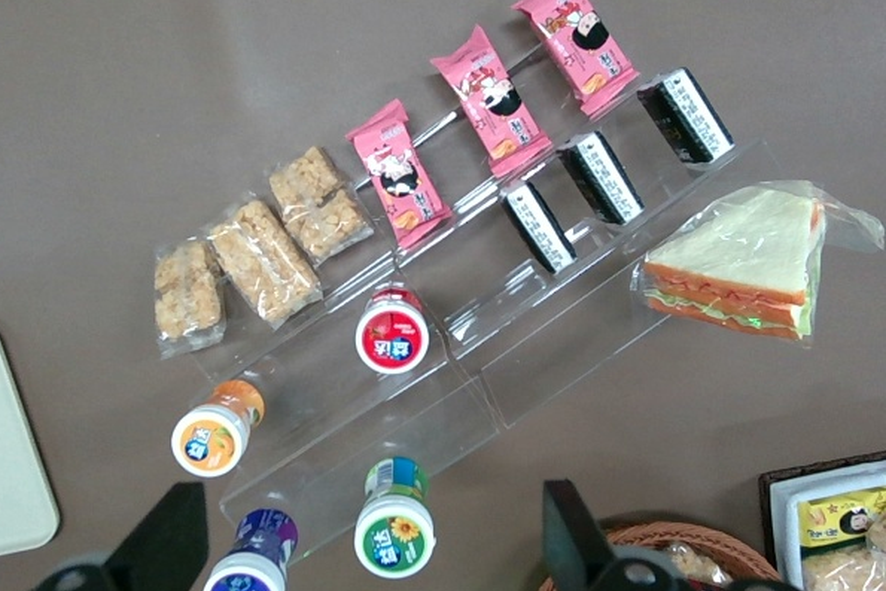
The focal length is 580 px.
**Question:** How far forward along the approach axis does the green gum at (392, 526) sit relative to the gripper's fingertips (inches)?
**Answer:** about 8.8 in

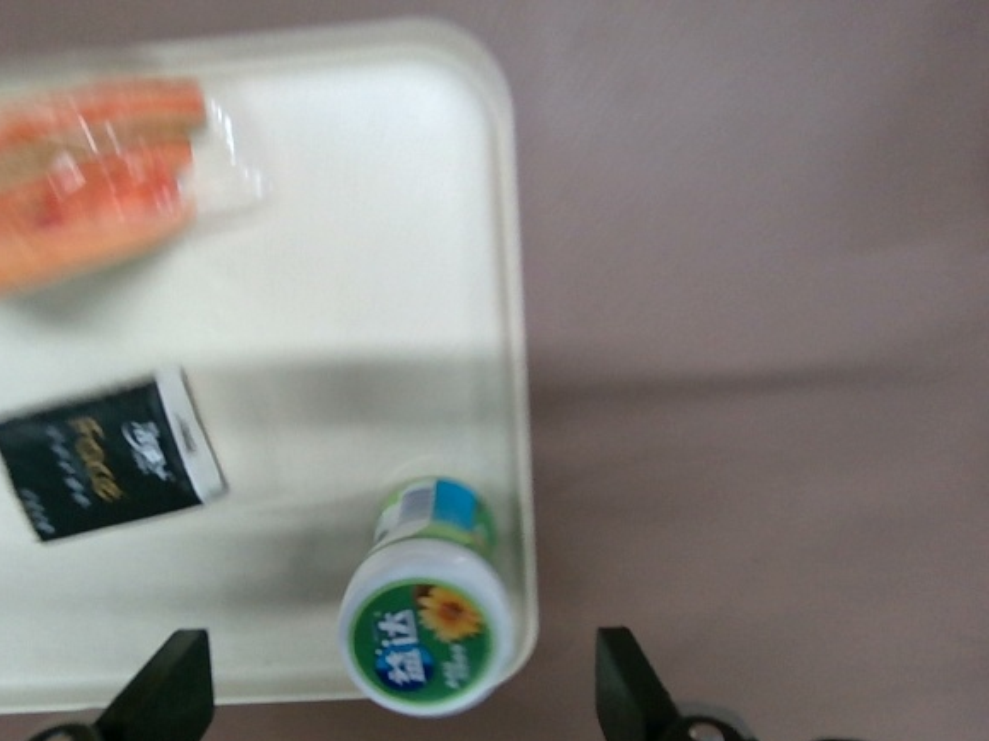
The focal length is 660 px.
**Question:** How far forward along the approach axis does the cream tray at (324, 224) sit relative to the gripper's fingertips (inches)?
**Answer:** about 4.3 in

